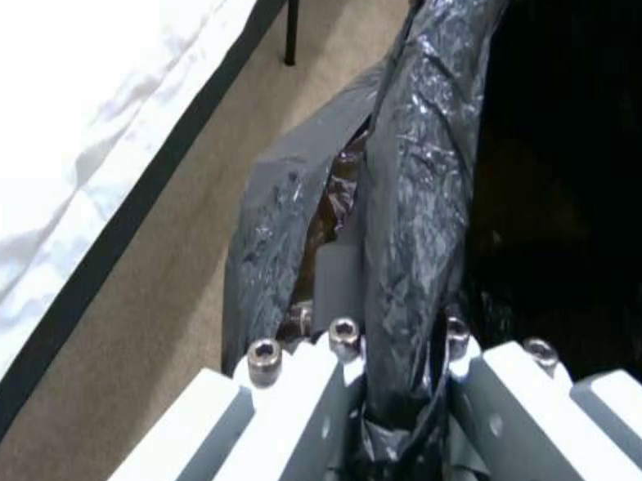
camera to pixel 150,11 distance pls
a. 28cm
b. 60cm
=> a
How far away from the viewer does pixel 138,351 sit?
a. 39cm
b. 58cm
c. 87cm
=> b
How far back from pixel 194,452 is pixel 276,32 along the optical axis?
a. 61cm
b. 145cm
c. 94cm
=> c
